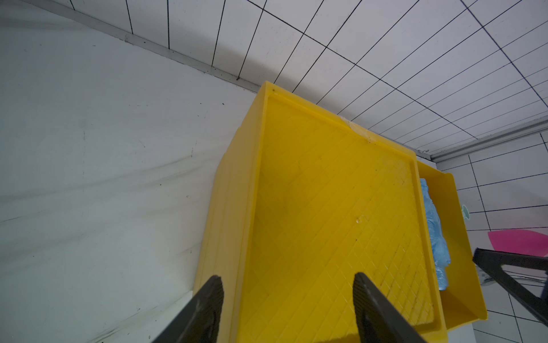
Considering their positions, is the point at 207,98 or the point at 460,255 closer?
the point at 460,255

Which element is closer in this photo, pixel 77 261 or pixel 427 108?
pixel 77 261

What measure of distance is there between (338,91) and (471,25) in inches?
9.54

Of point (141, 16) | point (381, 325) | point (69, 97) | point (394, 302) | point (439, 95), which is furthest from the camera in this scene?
point (439, 95)

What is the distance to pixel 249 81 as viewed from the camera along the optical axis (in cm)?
43.8

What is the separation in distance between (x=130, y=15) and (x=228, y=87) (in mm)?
183

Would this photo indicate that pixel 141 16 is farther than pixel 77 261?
Yes

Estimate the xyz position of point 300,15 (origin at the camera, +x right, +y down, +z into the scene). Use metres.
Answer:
(0.030, -0.245, 0.322)

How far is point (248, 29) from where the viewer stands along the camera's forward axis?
34.3cm

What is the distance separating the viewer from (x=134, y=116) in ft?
0.983

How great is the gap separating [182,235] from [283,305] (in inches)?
8.99

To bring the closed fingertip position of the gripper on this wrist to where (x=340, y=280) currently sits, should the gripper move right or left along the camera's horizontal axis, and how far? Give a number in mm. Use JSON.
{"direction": "right", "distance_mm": 43}

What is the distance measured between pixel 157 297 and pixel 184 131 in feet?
0.767

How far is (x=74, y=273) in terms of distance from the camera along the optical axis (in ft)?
0.743

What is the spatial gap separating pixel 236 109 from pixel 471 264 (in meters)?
0.439

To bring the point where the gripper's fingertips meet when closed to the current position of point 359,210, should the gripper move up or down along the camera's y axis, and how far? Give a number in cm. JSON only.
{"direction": "up", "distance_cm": 1.9}

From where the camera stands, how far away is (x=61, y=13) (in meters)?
0.291

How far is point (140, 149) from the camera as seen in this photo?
0.958 ft

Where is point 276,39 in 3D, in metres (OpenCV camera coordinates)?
(-0.011, -0.232, 0.358)

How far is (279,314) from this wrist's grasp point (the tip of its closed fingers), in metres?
0.035

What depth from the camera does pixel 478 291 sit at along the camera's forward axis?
24.9 cm

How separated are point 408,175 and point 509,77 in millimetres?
457

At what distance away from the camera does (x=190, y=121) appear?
0.339 metres

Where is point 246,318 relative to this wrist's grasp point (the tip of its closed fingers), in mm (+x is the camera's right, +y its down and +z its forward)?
(-20, 25, 10)

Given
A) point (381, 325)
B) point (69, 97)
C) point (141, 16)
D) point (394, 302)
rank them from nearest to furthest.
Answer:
1. point (381, 325)
2. point (394, 302)
3. point (69, 97)
4. point (141, 16)

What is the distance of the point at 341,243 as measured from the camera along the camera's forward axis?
153 mm

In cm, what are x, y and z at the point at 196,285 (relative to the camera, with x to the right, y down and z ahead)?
(-11.5, 14.0, 25.5)
